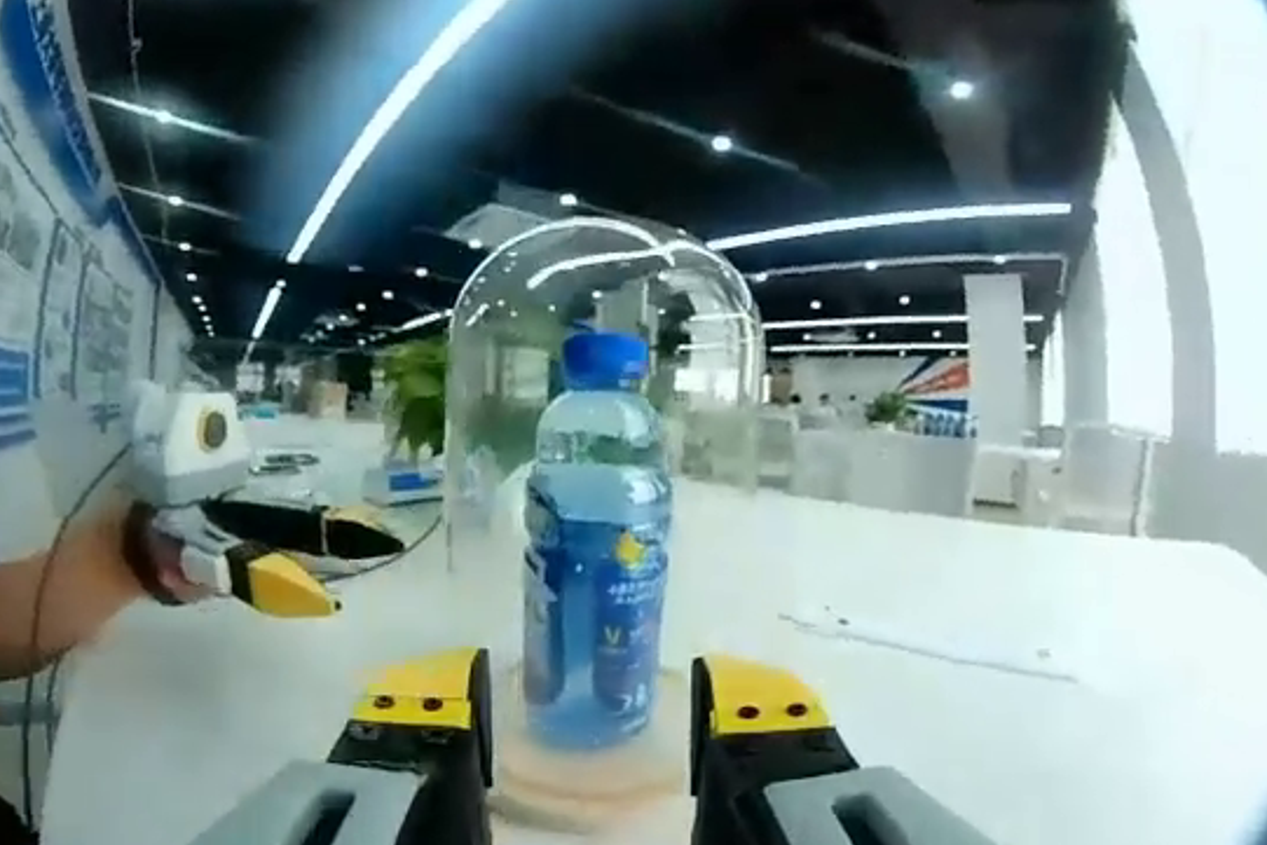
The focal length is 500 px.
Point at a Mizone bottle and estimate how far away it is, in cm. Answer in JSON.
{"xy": [598, 555], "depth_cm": 20.6}
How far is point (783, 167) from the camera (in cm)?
301.9
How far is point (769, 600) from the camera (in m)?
0.462
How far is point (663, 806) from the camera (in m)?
0.178
